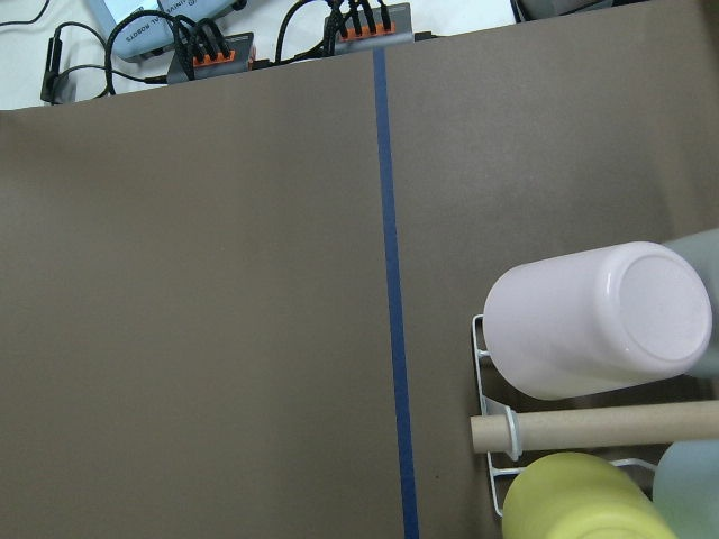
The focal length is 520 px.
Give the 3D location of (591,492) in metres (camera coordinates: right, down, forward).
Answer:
(0.096, 0.094, 0.216)

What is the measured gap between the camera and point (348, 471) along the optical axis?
14.59 inches

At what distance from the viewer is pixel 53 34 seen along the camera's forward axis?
2.120ft

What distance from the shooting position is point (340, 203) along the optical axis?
1.367 feet

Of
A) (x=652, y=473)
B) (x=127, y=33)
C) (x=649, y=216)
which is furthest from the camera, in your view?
(x=127, y=33)

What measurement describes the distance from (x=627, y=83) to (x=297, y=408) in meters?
0.351

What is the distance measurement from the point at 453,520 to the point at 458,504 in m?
0.011

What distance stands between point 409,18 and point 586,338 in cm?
42.5

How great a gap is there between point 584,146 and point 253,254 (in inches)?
10.62

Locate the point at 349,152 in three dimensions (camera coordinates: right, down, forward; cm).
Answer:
(-0.9, -9.5, 42.5)

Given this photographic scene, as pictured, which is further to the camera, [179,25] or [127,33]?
[127,33]

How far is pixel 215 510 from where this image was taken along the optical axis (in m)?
0.381

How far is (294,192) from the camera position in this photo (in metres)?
0.426

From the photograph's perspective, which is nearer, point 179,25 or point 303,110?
point 303,110

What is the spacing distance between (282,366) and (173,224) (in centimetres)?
15.6

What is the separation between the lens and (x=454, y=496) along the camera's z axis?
13.94 inches

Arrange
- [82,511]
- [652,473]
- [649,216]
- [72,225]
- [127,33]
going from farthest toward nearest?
[127,33]
[72,225]
[82,511]
[649,216]
[652,473]

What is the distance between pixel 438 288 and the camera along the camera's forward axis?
1.272 feet

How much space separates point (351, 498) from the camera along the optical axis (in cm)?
36.6

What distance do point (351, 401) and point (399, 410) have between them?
0.118 ft

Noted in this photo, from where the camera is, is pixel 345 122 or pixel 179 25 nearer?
pixel 345 122

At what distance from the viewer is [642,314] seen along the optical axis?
0.211 meters

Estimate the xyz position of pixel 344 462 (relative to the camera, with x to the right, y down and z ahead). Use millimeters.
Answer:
(-12, 139, 372)
